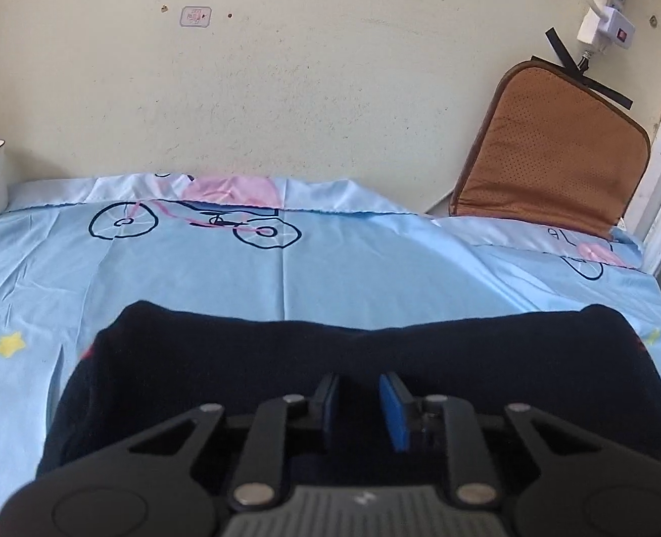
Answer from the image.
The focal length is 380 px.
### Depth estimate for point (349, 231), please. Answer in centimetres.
About 40.6 cm.

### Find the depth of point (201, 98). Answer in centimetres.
About 38.3 cm.

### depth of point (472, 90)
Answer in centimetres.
Approximately 41.5 cm.

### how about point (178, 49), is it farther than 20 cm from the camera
yes

